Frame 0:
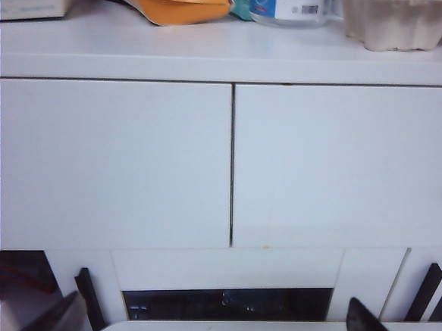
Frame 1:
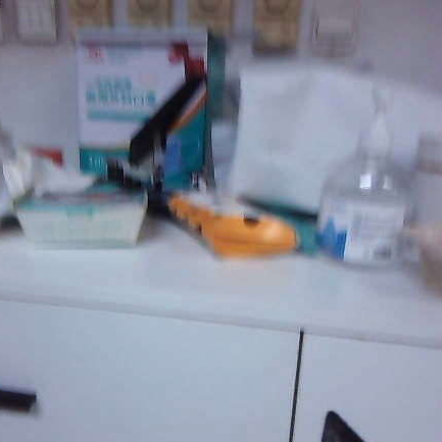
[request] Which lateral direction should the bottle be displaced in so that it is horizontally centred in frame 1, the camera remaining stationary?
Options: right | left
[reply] left
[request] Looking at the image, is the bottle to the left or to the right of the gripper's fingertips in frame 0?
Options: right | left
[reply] right
